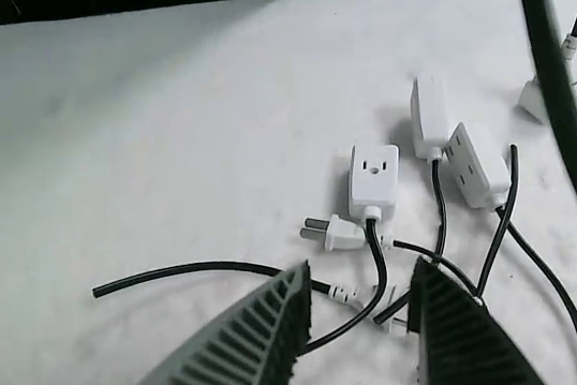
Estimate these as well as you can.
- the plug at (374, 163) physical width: 26 mm
